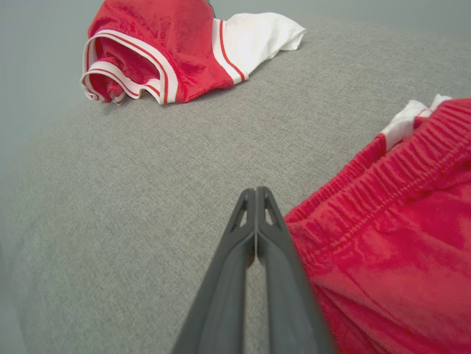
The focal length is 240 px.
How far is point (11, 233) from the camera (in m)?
0.226
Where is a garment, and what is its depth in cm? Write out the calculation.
Pixel: (165, 50)
Edges: (84, 52), (277, 52)
Span in the image = 277 - 84 = 193 px
Physical span ≈ 21.8 cm
Depth = focal length · physical span / span in the image = 240 · 21.8 / 193 = 27.1 cm
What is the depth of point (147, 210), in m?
0.184
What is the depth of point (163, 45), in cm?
26.9
